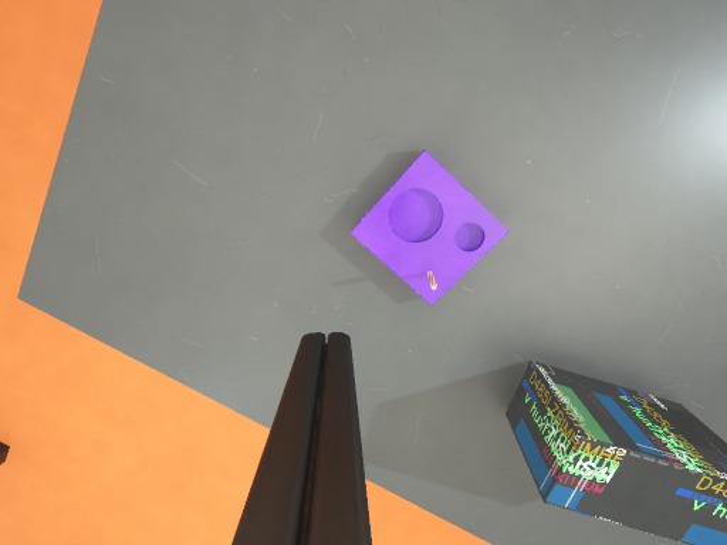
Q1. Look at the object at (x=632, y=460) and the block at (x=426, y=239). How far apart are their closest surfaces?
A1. 0.109 m

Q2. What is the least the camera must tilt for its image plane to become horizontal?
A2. 17°

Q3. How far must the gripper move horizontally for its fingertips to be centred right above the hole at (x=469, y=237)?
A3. 0.078 m

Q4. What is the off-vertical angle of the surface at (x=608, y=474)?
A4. 90°

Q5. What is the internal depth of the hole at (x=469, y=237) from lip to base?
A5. 0.008 m

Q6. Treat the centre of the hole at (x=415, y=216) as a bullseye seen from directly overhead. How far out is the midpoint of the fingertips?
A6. 0.033 m

